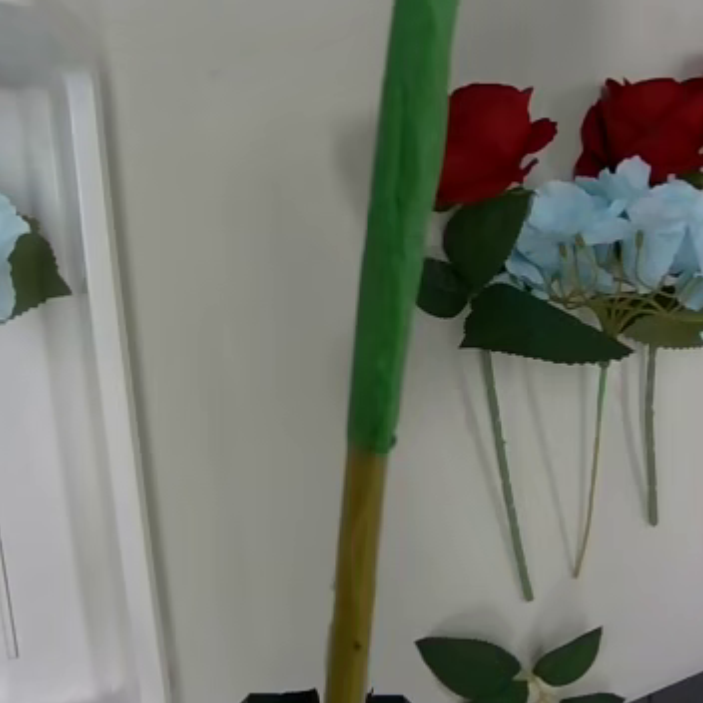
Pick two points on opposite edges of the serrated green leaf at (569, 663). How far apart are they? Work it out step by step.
True size: about 4.3 cm
Opposite edges: (542, 678), (598, 648)
Size in the image = sqrt((598 - 542)^2 + (678 - 648)^2) = 64 px
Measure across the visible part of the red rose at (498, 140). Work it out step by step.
True size: about 5.8 cm
Opposite edges: (491, 196), (506, 87)
Size in the image = sqrt((506 - 491)^2 + (196 - 87)^2) = 110 px
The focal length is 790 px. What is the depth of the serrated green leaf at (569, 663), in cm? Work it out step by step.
Distance from the camera = focal length * true size / size in the image = 790 * 4.3 / 64 = 53.1 cm
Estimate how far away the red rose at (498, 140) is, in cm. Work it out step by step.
Distance from the camera = focal length * true size / size in the image = 790 * 5.8 / 110 = 41.7 cm
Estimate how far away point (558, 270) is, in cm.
45.6
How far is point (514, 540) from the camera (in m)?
0.522
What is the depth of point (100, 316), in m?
0.370
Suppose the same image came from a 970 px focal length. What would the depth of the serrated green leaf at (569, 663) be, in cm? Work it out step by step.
Distance from the camera = focal length * true size / size in the image = 970 * 4.3 / 64 = 65.2 cm
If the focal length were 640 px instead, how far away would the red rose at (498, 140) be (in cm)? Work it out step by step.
Distance from the camera = focal length * true size / size in the image = 640 * 5.8 / 110 = 33.7 cm
